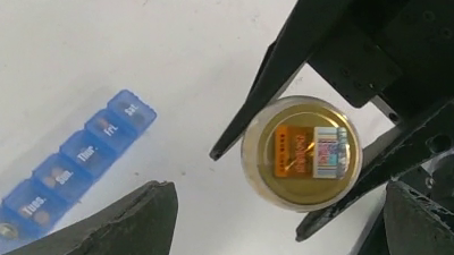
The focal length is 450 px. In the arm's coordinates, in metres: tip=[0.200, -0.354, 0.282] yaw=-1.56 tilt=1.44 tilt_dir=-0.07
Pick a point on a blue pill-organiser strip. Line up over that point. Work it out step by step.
Blue pill-organiser strip: at (67, 169)
Where the gripper would land: (265, 198)
Error right in the picture: about -0.061 m
Error up in the picture: about 0.095 m
Picture right, in the arm's axes = (cos(yaw), sin(yaw)) = (cos(-1.56), sin(-1.56)) = (0.011, -1.000)
Picture up, in the arm's axes = (-sin(yaw), cos(yaw)) = (1.000, 0.011)
Move = error right * picture right + error up * picture up = -0.061 * (0.011, -1.000) + 0.095 * (1.000, 0.011) = (0.094, 0.062) m
Target = tip + move = (0.200, -0.354) + (0.094, 0.062) = (0.294, -0.292) m
Length of the move = sqrt(0.094^2 + 0.062^2) = 0.113 m
Lined up already (within 0.02 m)? 0.113 >= 0.02, so no
